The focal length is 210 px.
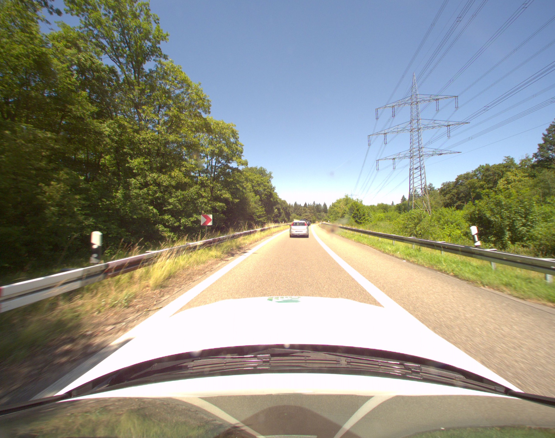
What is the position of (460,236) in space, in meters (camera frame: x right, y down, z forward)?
(12.25, 1.27, 14.20)

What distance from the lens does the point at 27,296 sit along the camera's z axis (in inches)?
105

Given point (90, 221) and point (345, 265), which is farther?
point (90, 221)

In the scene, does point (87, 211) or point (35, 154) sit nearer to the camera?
point (35, 154)

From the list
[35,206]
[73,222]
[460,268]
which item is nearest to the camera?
[460,268]

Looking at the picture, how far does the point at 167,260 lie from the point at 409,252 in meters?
8.54

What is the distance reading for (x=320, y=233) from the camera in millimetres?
22814

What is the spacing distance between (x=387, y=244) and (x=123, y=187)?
641 inches

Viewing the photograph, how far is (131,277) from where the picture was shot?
443 cm

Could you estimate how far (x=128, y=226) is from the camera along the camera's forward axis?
1275 centimetres

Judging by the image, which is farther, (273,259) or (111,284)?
(273,259)

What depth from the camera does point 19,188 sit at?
23.2 ft

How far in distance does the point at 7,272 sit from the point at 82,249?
3.30m

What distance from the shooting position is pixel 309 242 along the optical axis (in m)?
14.1

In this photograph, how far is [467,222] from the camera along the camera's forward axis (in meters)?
13.7

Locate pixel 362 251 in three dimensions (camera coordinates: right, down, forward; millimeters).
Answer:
(3943, 1624, 10042)

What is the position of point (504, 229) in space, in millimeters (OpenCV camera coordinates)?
(12536, 655, 11675)

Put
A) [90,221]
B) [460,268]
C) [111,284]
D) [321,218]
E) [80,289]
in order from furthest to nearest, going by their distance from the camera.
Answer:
[321,218] > [90,221] > [460,268] > [111,284] > [80,289]

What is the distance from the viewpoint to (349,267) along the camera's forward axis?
6674 mm

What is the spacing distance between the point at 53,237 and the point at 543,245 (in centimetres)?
2145

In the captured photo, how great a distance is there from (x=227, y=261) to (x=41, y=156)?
771 cm

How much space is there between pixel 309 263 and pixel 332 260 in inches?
41.7

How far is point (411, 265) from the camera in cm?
695
